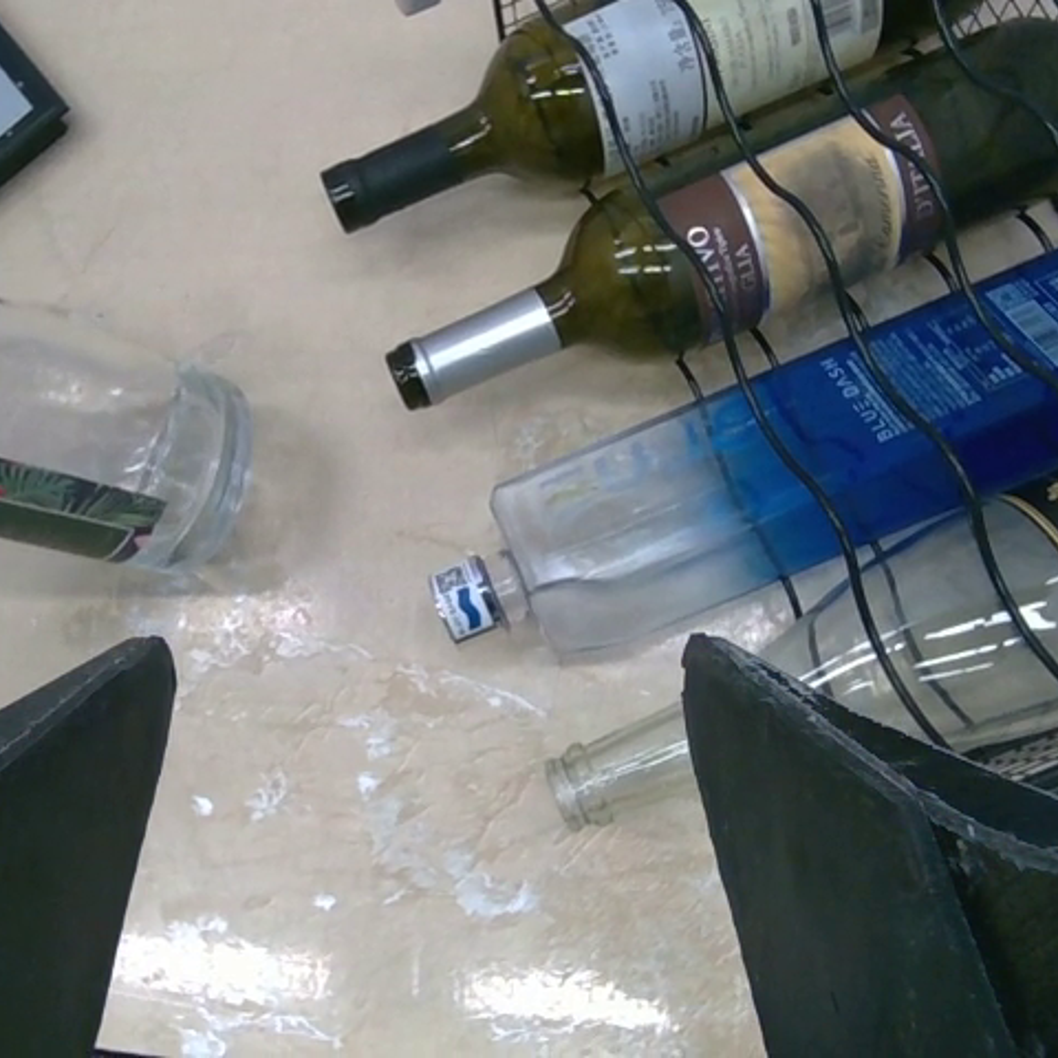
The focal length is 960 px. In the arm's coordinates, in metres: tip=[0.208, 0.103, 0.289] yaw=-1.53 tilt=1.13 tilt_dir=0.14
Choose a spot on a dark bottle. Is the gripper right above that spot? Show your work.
Dark bottle: at (532, 131)
Spot straight below the gripper: (552, 794)
Error right in the image ~ 0.008 m, ignoring height (the point only appears left of the landing spot because of the viewpoint)
Error up in the image ~ 0.268 m
Image right, in the arm's axes = (cos(yaw), sin(yaw)) = (cos(-1.53), sin(-1.53)) = (0.041, -0.999)
Image up, in the arm's axes = (-sin(yaw), cos(yaw)) = (0.999, 0.041)
Move = error right * image right + error up * image up = 0.008 * (0.041, -0.999) + 0.268 * (0.999, 0.041) = (0.268, 0.003) m
New position = tip + move = (0.208, 0.103) + (0.268, 0.003) = (0.476, 0.106) m
Distance to move = sqrt(0.268**2 + 0.003**2) = 0.268 m
Lined up (within 0.02 m)? 0.268 >= 0.02, so no
